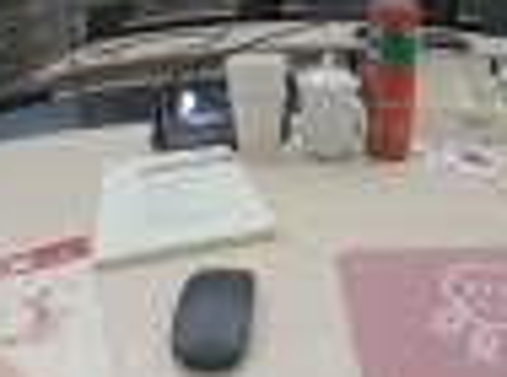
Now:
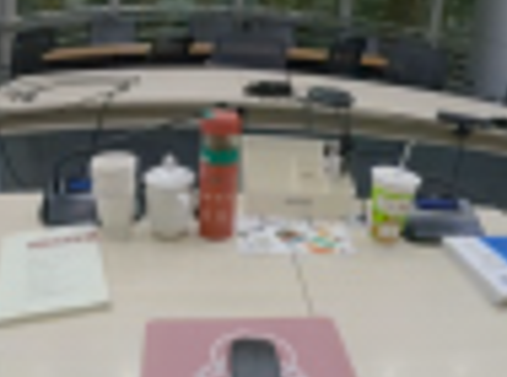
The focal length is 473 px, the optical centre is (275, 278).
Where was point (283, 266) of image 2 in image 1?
[484, 189]
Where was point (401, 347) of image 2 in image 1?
out of view
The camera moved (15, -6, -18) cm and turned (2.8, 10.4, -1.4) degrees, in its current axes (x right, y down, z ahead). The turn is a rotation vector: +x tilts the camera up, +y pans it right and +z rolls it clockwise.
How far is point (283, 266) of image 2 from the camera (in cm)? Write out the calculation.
In image 1: (484, 189)
Lens distortion: too large to triangulate
Depth by eye ≈ 77.6 cm
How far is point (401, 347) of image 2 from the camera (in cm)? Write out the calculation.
In image 1: out of view, so can't triangulate
Depth by eye ≈ 63.0 cm
